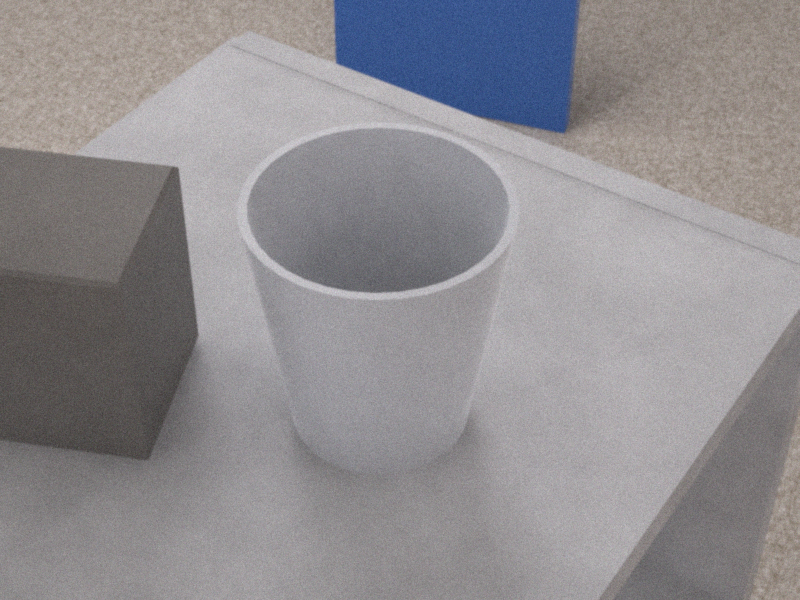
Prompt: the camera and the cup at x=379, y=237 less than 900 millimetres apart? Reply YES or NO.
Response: YES.

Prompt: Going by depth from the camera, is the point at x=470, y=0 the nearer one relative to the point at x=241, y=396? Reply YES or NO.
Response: NO.

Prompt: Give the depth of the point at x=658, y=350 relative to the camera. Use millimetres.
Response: 545 millimetres.

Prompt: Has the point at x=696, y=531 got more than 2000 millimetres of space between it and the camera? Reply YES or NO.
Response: NO.

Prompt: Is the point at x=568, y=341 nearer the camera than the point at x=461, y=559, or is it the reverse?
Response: The point at x=461, y=559.

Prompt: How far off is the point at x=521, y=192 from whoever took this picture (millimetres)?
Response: 612 millimetres.

